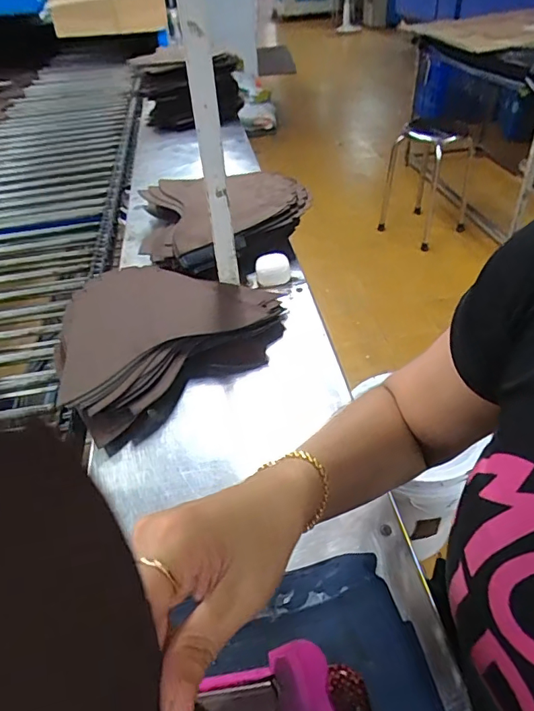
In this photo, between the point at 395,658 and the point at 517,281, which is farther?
the point at 395,658

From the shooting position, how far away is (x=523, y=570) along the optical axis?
8.63 inches

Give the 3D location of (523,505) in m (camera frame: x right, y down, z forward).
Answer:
(0.120, 0.070, 0.228)

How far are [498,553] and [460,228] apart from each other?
2.288m

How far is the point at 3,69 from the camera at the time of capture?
2.075m

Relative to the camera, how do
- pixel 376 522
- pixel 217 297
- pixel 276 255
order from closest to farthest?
pixel 376 522 < pixel 217 297 < pixel 276 255

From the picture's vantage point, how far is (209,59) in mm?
564

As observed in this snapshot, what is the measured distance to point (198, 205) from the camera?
823 mm

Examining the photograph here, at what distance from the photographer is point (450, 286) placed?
2.146 m

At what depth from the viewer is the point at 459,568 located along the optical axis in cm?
25.4

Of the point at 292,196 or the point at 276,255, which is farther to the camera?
the point at 292,196

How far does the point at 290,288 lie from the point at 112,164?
777mm

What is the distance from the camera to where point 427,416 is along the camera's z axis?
35.5 cm

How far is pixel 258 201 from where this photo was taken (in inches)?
32.75

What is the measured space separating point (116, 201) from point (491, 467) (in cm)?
100.9

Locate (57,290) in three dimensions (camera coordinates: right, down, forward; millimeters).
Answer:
(-344, -106, 799)

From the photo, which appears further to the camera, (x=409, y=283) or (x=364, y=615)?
(x=409, y=283)

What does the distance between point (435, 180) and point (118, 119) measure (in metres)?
1.328

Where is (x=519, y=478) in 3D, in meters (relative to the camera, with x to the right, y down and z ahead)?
(0.121, 0.059, 0.234)

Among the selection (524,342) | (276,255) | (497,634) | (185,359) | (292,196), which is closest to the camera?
(497,634)

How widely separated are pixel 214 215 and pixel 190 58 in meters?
0.185

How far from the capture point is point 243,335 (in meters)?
0.620

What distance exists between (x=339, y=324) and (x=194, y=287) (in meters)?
1.187
